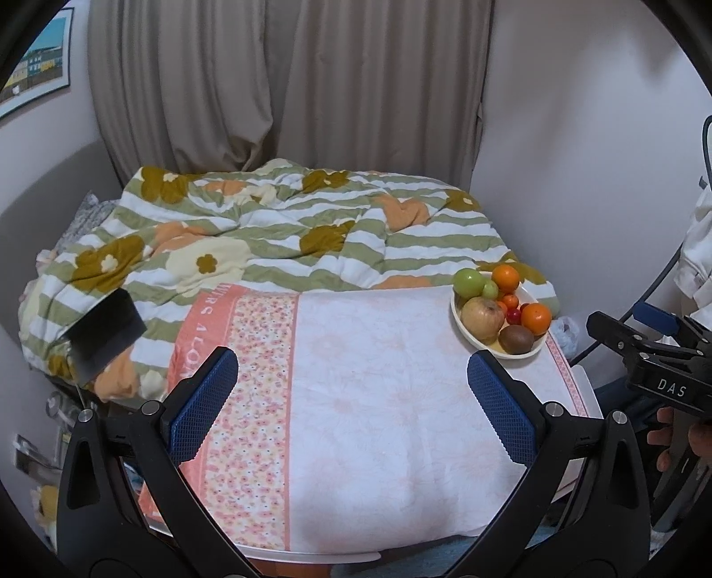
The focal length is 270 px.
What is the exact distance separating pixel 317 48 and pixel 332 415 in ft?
4.753

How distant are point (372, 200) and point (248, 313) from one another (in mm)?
772

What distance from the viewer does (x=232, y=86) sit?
0.967m

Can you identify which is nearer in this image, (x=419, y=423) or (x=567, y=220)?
(x=419, y=423)

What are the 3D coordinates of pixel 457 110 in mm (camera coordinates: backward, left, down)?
(-1251, -573, -894)

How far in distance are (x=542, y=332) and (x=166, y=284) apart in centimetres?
94.9

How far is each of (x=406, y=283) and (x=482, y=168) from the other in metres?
0.981

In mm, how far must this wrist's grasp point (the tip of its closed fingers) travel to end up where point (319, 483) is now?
251

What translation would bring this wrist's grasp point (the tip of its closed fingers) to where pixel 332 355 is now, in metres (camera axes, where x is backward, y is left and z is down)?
(-0.263, 0.032, 0.089)

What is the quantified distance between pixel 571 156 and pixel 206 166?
1657 mm

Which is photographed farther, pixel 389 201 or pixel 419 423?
pixel 389 201

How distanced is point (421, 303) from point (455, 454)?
270 mm

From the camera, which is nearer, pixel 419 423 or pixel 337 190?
pixel 419 423

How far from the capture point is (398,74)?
1.111 m

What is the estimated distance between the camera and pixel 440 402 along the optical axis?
34.1cm

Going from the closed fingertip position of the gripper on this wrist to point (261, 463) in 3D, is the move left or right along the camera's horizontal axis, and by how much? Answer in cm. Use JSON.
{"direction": "left", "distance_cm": 11.3}

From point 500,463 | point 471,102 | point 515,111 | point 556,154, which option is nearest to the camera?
point 500,463

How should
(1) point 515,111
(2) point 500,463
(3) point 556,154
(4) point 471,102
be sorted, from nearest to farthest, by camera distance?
(2) point 500,463 → (3) point 556,154 → (1) point 515,111 → (4) point 471,102

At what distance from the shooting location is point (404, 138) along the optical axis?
1.369 metres

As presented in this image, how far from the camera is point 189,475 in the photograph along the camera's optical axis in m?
0.225

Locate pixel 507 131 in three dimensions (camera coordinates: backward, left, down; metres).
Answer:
(-1.021, -0.725, -0.665)

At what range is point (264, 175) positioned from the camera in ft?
3.963

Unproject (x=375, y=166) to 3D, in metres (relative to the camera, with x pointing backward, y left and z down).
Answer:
(-1.467, -0.121, -0.597)

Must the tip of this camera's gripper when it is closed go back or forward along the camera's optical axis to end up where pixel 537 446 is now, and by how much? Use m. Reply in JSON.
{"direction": "back", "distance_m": 0.076}

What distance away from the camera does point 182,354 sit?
13.66 inches

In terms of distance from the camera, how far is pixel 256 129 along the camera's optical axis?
112.1 centimetres

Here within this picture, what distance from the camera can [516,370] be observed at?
37.6 cm
